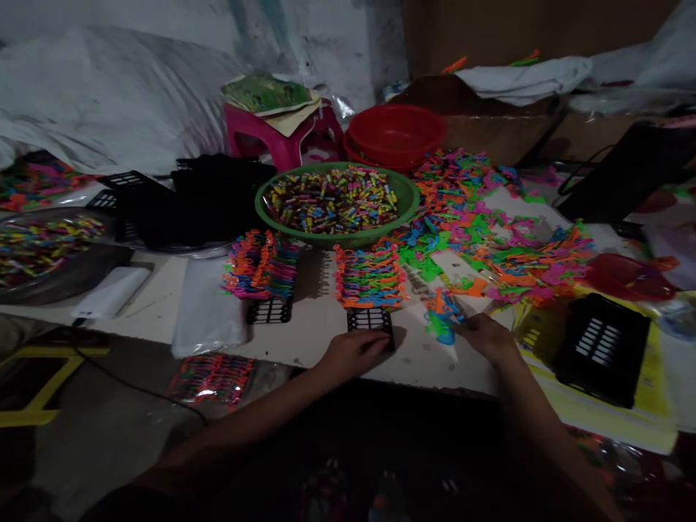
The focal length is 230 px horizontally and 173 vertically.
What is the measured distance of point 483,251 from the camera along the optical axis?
0.54 meters

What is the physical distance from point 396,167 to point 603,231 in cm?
58.7

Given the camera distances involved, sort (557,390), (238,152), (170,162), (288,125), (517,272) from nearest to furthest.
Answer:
(557,390) → (517,272) → (288,125) → (170,162) → (238,152)

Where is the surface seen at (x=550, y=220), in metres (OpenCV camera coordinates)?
(0.551, -0.145, 0.614)

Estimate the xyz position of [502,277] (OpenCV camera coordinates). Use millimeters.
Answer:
(331, 48, 484)

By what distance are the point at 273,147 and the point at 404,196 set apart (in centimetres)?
39.0

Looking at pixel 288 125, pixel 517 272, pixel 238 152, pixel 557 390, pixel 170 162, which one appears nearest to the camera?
pixel 557 390

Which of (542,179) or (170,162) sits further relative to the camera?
(542,179)

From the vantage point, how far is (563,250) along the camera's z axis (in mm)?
488

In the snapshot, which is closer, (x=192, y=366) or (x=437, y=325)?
(x=437, y=325)

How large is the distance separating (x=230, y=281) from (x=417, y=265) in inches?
14.94

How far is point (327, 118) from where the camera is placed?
24.87 inches

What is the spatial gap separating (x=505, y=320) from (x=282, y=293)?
1.403ft

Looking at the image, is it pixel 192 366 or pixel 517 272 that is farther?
pixel 192 366

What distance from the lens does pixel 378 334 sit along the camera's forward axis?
343mm

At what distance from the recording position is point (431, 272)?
50.5 cm

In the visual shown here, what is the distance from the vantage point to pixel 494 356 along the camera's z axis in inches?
12.59

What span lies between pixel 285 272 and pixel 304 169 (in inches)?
15.17

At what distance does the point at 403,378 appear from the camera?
1.237 feet

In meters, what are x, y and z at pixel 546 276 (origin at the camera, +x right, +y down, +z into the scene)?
(0.407, 0.042, 0.462)

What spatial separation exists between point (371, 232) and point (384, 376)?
33.8 cm

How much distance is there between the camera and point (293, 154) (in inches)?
24.26

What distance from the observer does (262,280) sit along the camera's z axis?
0.38 meters
